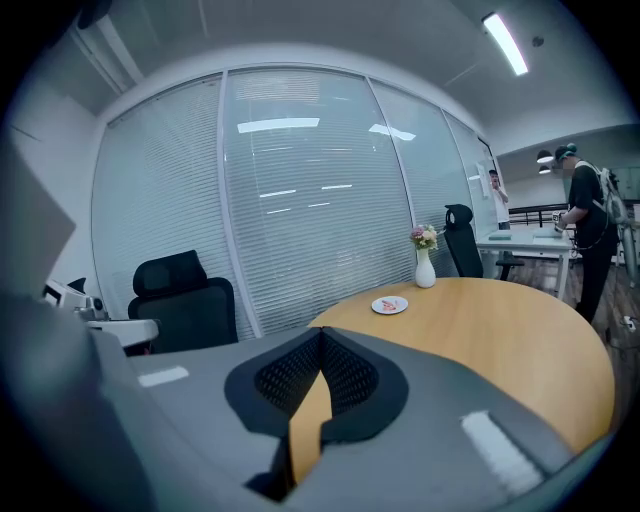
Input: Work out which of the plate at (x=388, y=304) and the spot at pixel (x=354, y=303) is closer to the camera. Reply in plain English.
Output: The plate at (x=388, y=304), it seems.
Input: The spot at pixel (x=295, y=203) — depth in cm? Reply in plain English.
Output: 74.8 cm.
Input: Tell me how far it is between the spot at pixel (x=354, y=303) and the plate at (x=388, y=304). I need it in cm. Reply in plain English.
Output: About 17.2 cm, straight-line.
